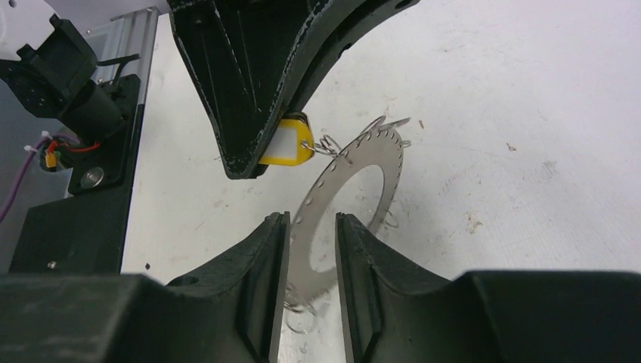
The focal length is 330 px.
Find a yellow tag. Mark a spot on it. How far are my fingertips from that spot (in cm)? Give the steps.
Where the fingertips would meet: pixel (311, 221), depth ~ 14.9 cm
Yellow tag: pixel (286, 153), depth ~ 15.4 cm
Ahead = object depth - fingertip depth = 15.4 - 14.9 = 0.5 cm
Right of the fingertips ~ -1.2 cm
Down from the fingertips ~ -3.1 cm
Distance = sqrt(ahead**2 + right**2 + down**2) = sqrt(0.5**2 + (-1.2)**2 + (-3.1)**2) = 3.4 cm
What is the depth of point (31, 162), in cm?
44.5
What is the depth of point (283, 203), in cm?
34.3
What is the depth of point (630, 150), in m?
0.304
